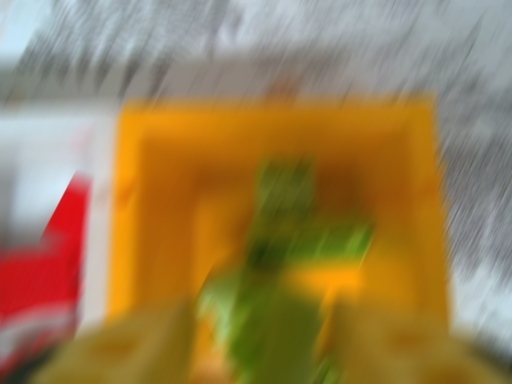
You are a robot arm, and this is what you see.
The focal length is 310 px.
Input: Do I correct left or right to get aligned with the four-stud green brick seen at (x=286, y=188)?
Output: Right!
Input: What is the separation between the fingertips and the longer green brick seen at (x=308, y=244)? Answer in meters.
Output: Looks like 0.076 metres.
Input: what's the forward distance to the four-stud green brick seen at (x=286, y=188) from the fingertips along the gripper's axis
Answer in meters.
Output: 0.083 metres forward.
